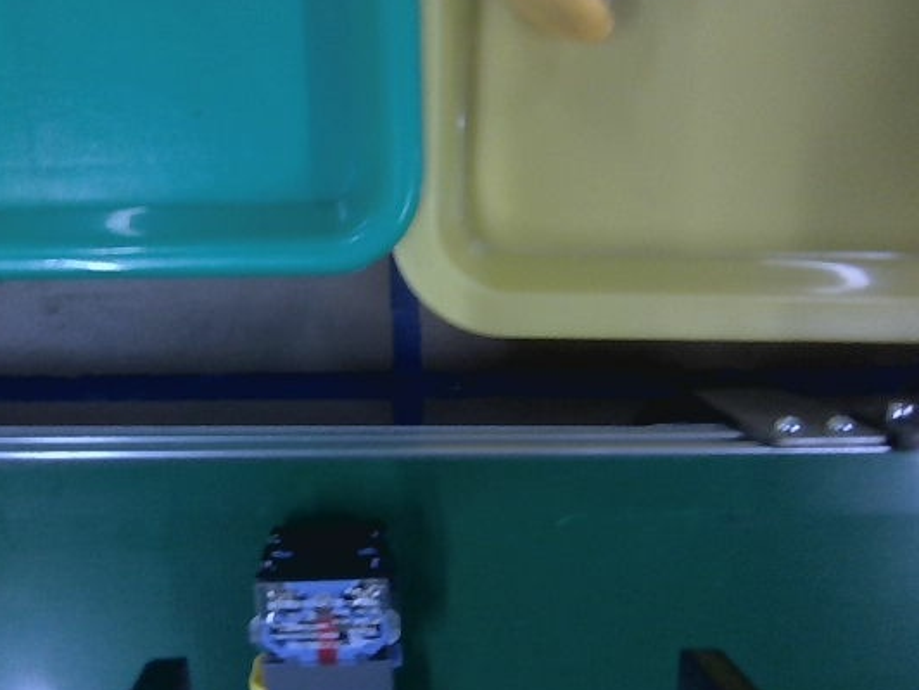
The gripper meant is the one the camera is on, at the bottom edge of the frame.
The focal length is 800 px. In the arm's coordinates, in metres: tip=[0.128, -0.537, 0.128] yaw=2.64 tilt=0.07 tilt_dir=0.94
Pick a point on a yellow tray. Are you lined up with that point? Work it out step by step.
Yellow tray: pixel (702, 175)
Where the gripper would land: (415, 552)
Error right in the image ≈ 0.097 m
Error up in the image ≈ 0.103 m
Image right, in the arm's axes = (cos(yaw), sin(yaw)) = (cos(2.64), sin(2.64)) = (-0.877, 0.481)
Image up, in the arm's axes = (-sin(yaw), cos(yaw)) = (-0.481, -0.877)
Move = error right × image right + error up × image up = 0.097 × (-0.877, 0.481) + 0.103 × (-0.481, -0.877) = (-0.135, -0.044) m
New position = tip + move = (0.128, -0.537) + (-0.135, -0.044) = (-0.007, -0.581) m
Length of the move = √((-0.135)² + (-0.044)²) = 0.142 m
Lined up (within 0.02 m)? 0.142 ≥ 0.02, so no
